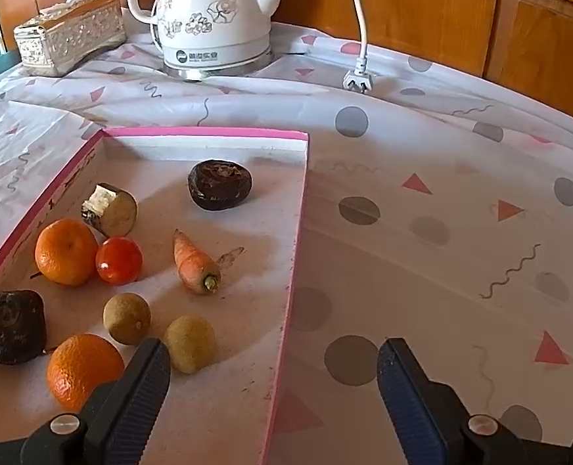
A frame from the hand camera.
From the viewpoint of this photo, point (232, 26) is 0.427 m away.
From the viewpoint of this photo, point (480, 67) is 0.427 m away.
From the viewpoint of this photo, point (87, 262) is 0.214 m away.
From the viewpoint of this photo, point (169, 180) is 0.303 m away.
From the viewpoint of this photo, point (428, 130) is 0.344 m away.
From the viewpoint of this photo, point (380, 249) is 0.257 m away.
